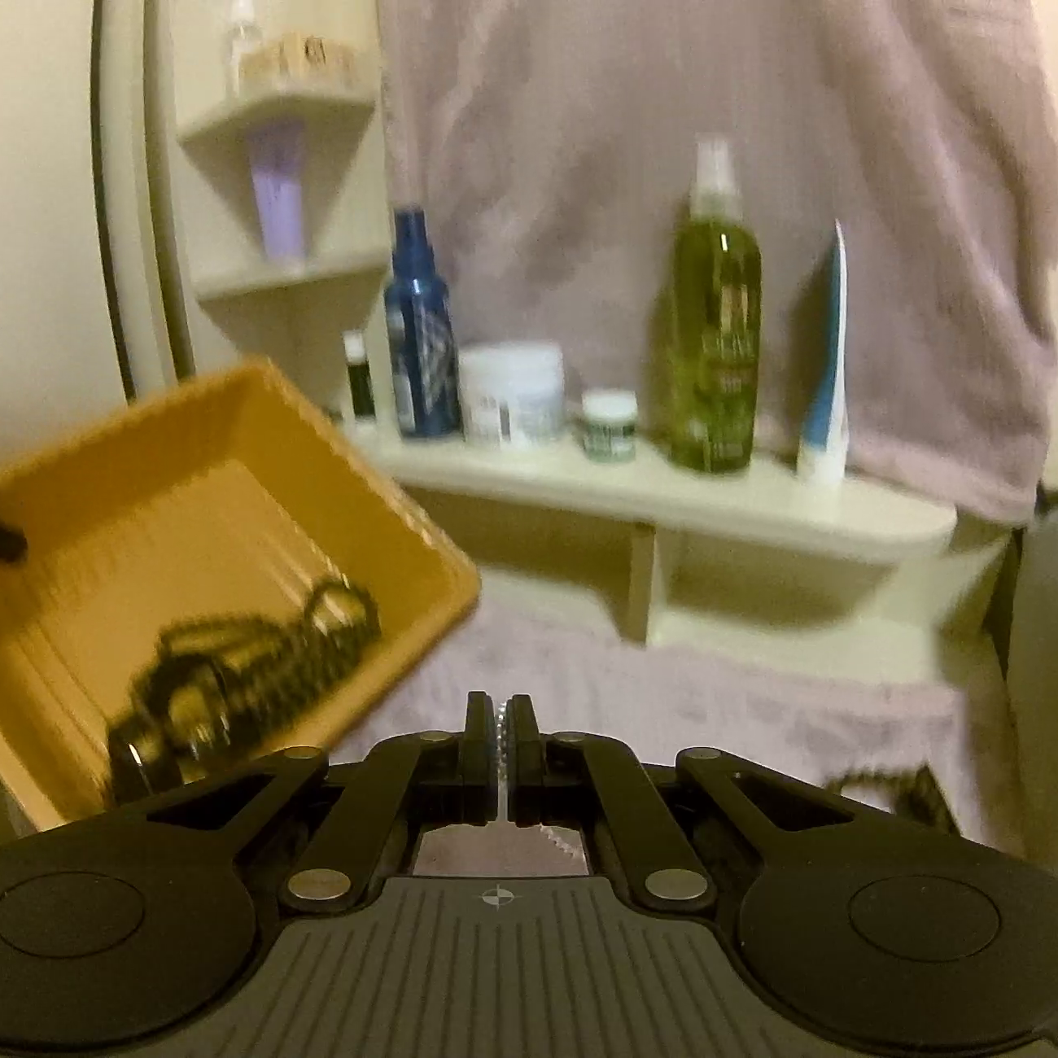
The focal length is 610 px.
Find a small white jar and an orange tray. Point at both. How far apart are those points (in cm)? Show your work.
Small white jar: at (609, 409), depth ≈ 32.8 cm
Orange tray: at (215, 497), depth ≈ 36.0 cm
Offset across the image ≈ 24.5 cm
Depth offset = 36.0 - 32.8 = 3.2 cm
Total distance = √(offset across the image² + depth offset²) = √(24.5² + 3.2²) = 24.7 cm
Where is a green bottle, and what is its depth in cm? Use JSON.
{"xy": [717, 255], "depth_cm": 25.7}
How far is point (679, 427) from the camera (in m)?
0.31
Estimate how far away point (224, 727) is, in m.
0.24
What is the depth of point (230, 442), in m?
0.37
